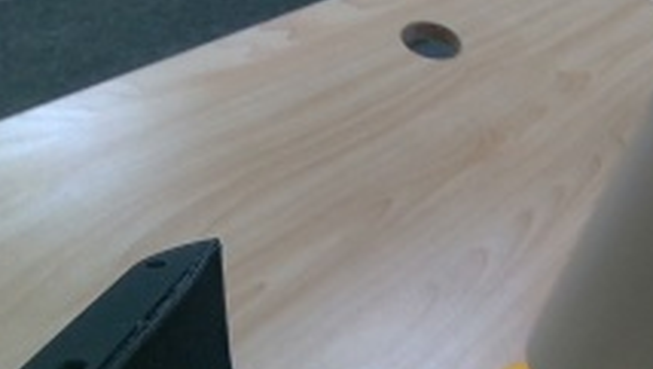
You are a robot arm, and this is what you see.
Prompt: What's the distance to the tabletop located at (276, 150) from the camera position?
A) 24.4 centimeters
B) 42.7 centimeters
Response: B

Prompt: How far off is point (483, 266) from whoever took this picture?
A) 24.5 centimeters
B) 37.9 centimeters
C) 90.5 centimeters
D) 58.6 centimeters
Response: B

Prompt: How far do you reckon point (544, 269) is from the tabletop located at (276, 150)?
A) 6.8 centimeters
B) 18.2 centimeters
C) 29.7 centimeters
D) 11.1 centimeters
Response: B

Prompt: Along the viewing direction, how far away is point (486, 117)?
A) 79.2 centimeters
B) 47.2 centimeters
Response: B

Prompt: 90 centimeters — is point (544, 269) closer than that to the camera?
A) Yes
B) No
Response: A

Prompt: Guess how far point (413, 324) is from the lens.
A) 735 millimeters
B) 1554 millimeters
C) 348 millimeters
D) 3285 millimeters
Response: C

